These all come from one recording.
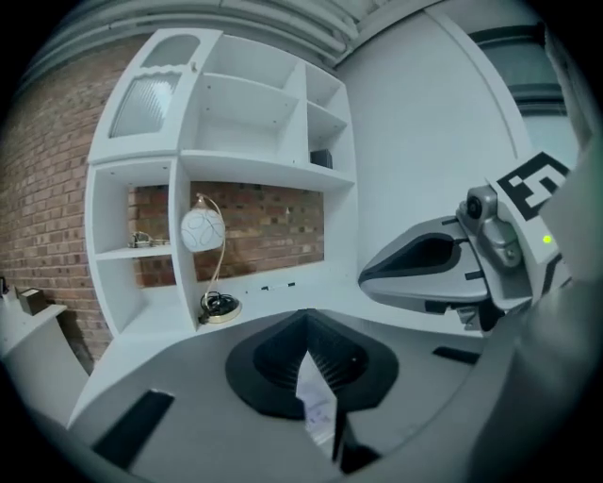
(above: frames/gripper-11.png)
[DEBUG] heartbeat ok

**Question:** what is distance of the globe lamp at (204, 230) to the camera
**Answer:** 322 millimeters

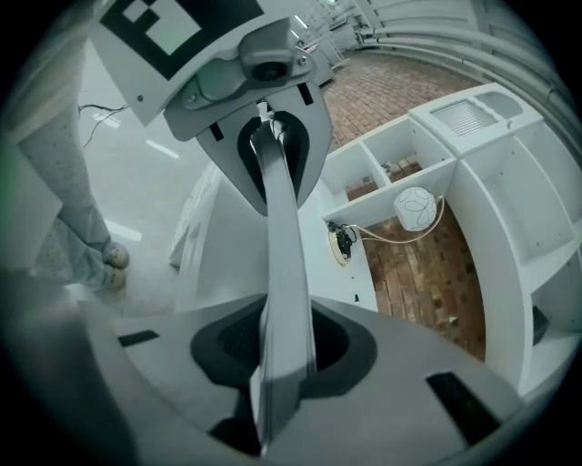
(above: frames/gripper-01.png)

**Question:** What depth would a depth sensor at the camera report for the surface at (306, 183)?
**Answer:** 111 millimeters

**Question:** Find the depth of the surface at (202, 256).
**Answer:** 134 millimeters

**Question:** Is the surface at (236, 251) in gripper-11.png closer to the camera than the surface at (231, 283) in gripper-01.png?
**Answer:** no

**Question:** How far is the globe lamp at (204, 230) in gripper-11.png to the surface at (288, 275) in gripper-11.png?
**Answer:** 471 millimeters

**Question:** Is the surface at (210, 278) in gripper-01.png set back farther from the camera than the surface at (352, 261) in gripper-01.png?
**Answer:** no

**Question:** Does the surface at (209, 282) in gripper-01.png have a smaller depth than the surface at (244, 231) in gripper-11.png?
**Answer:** yes

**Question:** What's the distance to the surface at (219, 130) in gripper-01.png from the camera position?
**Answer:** 72 millimeters

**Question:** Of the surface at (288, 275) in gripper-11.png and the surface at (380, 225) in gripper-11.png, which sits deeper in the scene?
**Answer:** the surface at (380, 225) in gripper-11.png

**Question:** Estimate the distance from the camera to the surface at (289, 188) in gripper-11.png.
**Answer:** 766 millimeters

